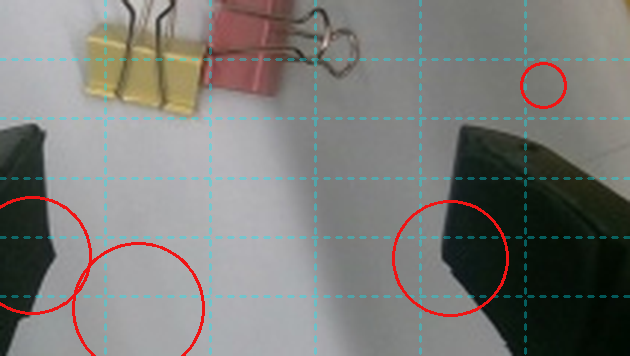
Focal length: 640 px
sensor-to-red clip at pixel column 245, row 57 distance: 22.5 cm
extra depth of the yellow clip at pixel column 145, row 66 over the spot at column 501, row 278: 12.5 cm
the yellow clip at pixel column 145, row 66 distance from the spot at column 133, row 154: 3.8 cm
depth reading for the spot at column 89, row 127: 23.6 cm
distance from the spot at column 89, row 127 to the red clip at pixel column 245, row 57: 6.7 cm
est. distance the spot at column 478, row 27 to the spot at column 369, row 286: 10.7 cm
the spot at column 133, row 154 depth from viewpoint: 24.0 cm
